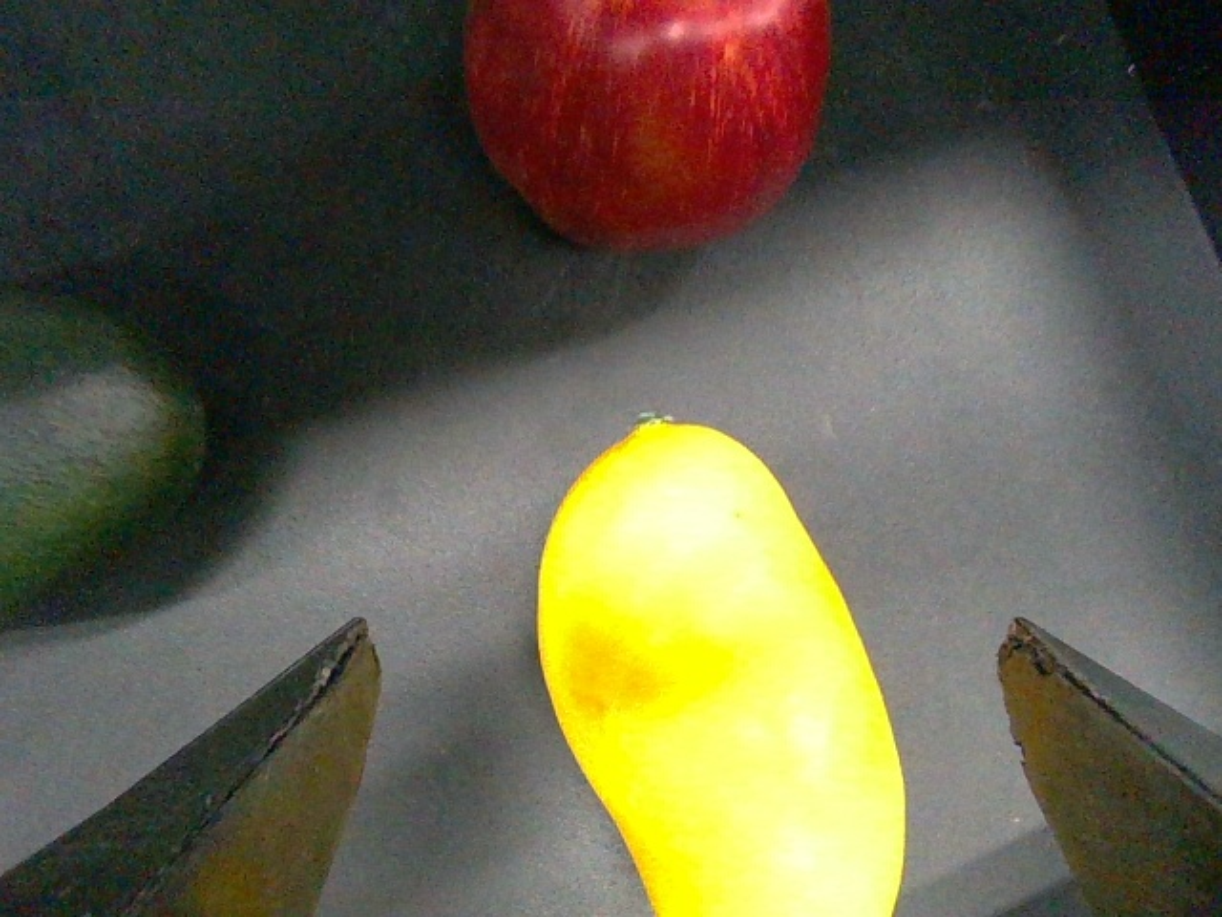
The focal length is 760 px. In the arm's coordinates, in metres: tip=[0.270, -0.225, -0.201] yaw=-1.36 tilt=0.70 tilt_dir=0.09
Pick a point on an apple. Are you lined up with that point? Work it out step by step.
Apple: at (650, 98)
Going straight down, the gripper lands at: (641, 629)
Offset right in the picture ≈ -0.002 m
Offset up in the picture ≈ 0.085 m
Picture right, in the arm's axes = (cos(yaw), sin(yaw)) = (cos(-1.36), sin(-1.36)) = (0.209, -0.978)
Picture up, in the arm's axes = (-sin(yaw), cos(yaw)) = (0.978, 0.209)
Move = offset right × picture right + offset up × picture up = -0.002 × (0.209, -0.978) + 0.085 × (0.978, 0.209) = (0.083, 0.020) m
New position = tip + move = (0.270, -0.225) + (0.083, 0.020) = (0.353, -0.205) m
Distance to move = √(0.083² + 0.020²) = 0.085 m
Lined up (within 0.02 m)? 0.085 ≥ 0.02, so no
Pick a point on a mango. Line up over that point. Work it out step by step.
Mango: at (716, 633)
Going straight down, the gripper lands at: (641, 629)
Offset right in the picture ≈ 0.012 m
Offset up in the picture ≈ -0.001 m
Picture right, in the arm's axes = (cos(yaw), sin(yaw)) = (cos(-1.36), sin(-1.36)) = (0.209, -0.978)
Picture up, in the arm's axes = (-sin(yaw), cos(yaw)) = (0.978, 0.209)
Move = offset right × picture right + offset up × picture up = 0.012 × (0.209, -0.978) + (-0.001) × (0.978, 0.209) = (0.002, -0.012) m
New position = tip + move = (0.270, -0.225) + (0.002, -0.012) = (0.272, -0.237) m
Distance to move = √(0.002² + (-0.012)²) = 0.012 m
Lined up before the move (within 0.02 m)? 0.012 < 0.02, so yes
